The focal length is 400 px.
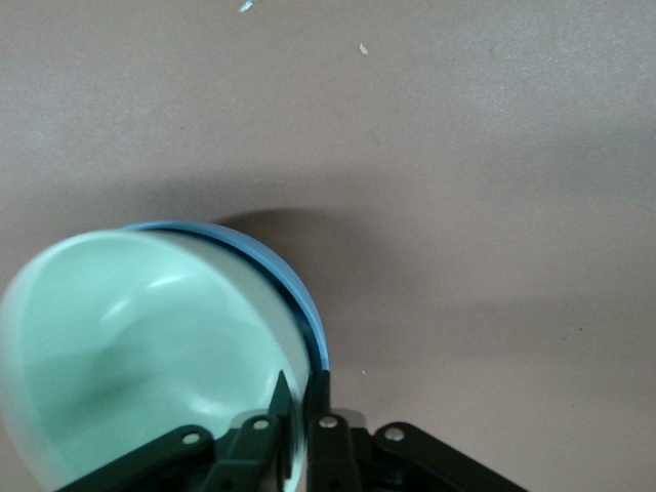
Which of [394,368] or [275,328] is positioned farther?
[394,368]

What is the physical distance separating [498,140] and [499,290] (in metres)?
0.074

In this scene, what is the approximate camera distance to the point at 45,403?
16.2 centimetres

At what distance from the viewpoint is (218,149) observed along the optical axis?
0.653ft

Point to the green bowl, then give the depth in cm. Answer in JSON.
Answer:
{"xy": [134, 350], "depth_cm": 17.8}

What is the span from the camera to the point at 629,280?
0.191 meters

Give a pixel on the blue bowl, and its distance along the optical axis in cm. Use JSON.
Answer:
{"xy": [292, 282], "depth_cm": 16.4}

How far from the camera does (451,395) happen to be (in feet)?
0.719

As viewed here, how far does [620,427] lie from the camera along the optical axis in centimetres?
21.1

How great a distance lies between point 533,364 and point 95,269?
21.4 centimetres

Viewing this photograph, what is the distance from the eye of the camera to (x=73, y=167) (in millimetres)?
209

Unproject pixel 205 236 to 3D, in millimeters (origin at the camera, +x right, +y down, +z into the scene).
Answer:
(-52, -5, 165)

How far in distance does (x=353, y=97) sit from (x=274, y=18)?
0.051 m

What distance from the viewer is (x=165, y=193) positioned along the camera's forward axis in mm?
208

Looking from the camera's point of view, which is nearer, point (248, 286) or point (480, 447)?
point (248, 286)

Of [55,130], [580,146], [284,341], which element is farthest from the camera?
[55,130]

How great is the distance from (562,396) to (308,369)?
149 millimetres

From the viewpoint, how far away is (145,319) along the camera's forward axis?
0.579 ft

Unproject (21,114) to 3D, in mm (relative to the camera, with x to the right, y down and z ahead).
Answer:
(-161, -69, 204)
